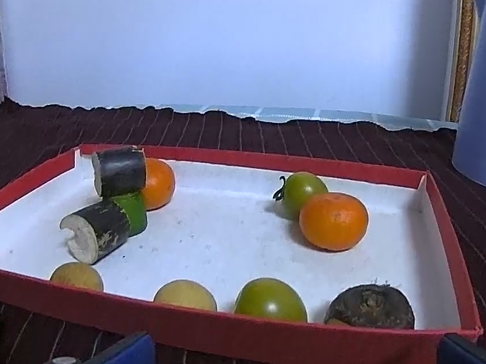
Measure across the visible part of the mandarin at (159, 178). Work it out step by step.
True span: about 4.0 cm
Opposite edges: (156, 209), (162, 159)
Span in the image = sqrt((162 - 156)^2 + (209 - 159)^2) = 50 px
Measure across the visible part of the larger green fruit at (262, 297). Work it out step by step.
True span: about 3.0 cm
Opposite edges: (238, 295), (303, 302)
Span in the image = sqrt((303 - 238)^2 + (302 - 295)^2) = 65 px
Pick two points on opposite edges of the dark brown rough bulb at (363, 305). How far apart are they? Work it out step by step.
True span: about 3.9 cm
Opposite edges: (329, 304), (411, 307)
Span in the image = sqrt((411 - 329)^2 + (307 - 304)^2) = 82 px
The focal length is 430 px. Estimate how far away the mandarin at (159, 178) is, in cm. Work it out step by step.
Distance = focal length * true span / span in the image = 430 * 4.0 / 50 = 34.4 cm
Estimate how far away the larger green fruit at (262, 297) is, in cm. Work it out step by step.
Distance = focal length * true span / span in the image = 430 * 3.0 / 65 = 19.8 cm
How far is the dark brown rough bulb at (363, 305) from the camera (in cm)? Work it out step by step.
Distance = focal length * true span / span in the image = 430 * 3.9 / 82 = 20.5 cm
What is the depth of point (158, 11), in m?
0.855
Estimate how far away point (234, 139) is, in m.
0.493
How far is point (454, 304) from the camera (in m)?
0.209
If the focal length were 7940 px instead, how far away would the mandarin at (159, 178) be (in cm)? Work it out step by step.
Distance = focal length * true span / span in the image = 7940 * 4.0 / 50 = 635.2 cm
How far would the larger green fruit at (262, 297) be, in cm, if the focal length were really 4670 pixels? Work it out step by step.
Distance = focal length * true span / span in the image = 4670 * 3.0 / 65 = 215.5 cm
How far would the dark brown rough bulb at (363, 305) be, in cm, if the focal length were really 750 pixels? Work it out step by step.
Distance = focal length * true span / span in the image = 750 * 3.9 / 82 = 35.7 cm
